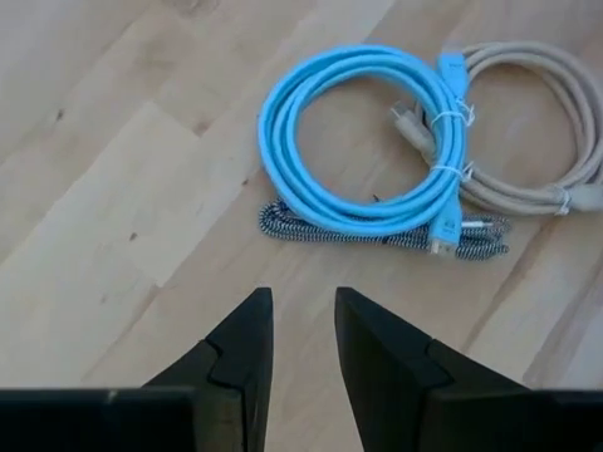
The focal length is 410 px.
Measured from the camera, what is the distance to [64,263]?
0.842 feet

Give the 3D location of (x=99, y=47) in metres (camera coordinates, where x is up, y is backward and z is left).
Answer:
(0.129, -0.280, 0.145)

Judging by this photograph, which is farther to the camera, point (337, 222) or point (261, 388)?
point (337, 222)

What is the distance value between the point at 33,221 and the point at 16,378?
4.03 inches

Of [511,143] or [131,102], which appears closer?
[131,102]

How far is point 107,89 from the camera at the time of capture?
27.7cm

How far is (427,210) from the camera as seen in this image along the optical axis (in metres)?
0.273

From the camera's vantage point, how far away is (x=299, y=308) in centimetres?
27.6

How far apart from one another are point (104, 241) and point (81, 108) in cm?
9.6

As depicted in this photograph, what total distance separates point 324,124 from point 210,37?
0.106 m

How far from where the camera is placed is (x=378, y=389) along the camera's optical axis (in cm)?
7.7

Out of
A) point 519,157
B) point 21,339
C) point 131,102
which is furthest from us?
point 519,157

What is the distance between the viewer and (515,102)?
12.72 inches

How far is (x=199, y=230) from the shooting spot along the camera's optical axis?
0.273 m

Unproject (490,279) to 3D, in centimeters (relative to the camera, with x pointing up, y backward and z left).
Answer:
(-3.8, -30.0, -13.3)

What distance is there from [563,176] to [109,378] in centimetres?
35.2

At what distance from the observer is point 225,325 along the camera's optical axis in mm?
80
